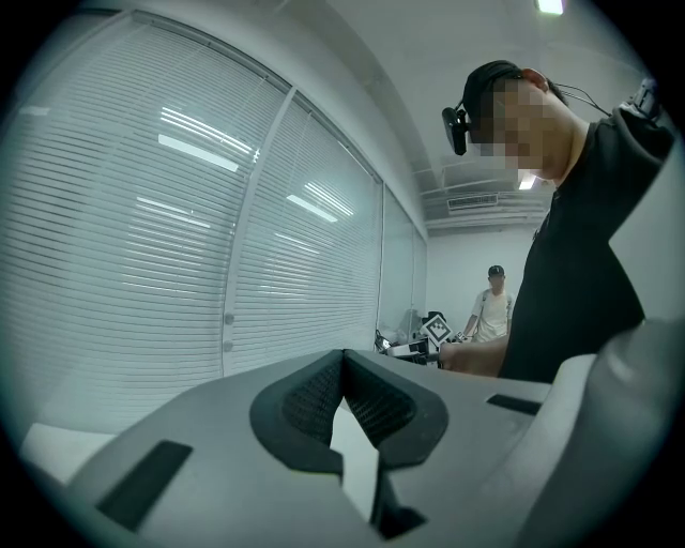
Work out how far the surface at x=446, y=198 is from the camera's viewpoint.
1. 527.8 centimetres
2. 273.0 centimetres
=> 2. 273.0 centimetres
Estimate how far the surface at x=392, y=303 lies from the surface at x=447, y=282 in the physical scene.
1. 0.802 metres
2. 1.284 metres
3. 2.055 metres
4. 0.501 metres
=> 3. 2.055 metres
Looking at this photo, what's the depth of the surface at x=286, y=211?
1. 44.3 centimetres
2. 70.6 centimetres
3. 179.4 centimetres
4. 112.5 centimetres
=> 2. 70.6 centimetres
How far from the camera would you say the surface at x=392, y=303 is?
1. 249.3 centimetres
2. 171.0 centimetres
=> 2. 171.0 centimetres
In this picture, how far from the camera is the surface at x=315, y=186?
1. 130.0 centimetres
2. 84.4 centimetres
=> 2. 84.4 centimetres
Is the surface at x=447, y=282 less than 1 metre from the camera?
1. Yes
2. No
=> 2. No
